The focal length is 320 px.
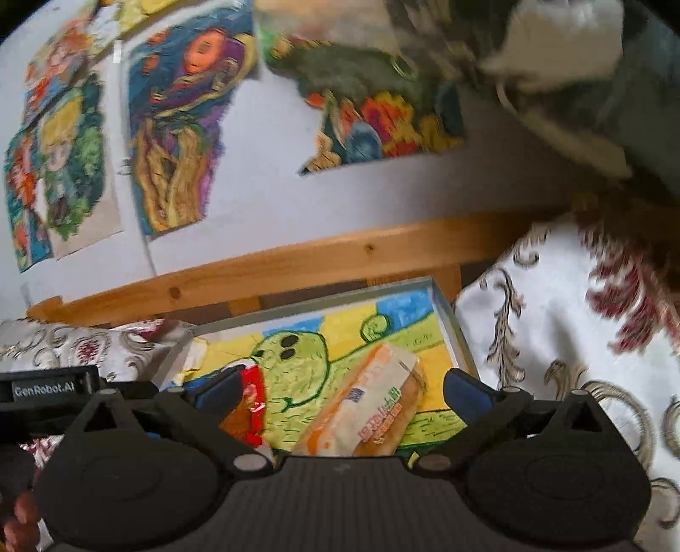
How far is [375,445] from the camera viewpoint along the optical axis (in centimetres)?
18.6

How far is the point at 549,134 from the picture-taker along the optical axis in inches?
9.05

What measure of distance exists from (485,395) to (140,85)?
62.4 cm

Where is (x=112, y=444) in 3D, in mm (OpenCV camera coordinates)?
(-51, 33, 50)

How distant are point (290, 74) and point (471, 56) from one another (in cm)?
29.0

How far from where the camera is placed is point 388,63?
1.144 ft

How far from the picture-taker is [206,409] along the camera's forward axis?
0.10m

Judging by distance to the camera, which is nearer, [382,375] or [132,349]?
[382,375]

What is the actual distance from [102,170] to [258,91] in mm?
330

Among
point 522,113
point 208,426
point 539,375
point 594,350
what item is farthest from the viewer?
point 522,113

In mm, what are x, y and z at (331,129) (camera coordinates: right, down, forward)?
(-17, -229, 391)

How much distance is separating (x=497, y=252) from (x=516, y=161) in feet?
0.50

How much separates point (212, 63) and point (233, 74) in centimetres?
4.8

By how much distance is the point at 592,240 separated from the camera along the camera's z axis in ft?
0.69

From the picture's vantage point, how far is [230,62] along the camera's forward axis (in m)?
0.36

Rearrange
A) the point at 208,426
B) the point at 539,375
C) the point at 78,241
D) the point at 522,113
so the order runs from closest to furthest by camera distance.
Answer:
1. the point at 208,426
2. the point at 539,375
3. the point at 522,113
4. the point at 78,241

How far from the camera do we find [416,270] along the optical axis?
37.6 cm

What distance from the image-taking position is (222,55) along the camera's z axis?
1.156 ft

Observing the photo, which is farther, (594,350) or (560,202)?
(560,202)

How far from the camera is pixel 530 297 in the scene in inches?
9.46

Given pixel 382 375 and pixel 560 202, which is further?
pixel 560 202

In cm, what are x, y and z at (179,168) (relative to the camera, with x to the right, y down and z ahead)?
(-25.7, -19.9, 41.8)

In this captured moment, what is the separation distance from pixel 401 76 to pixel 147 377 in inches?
21.05
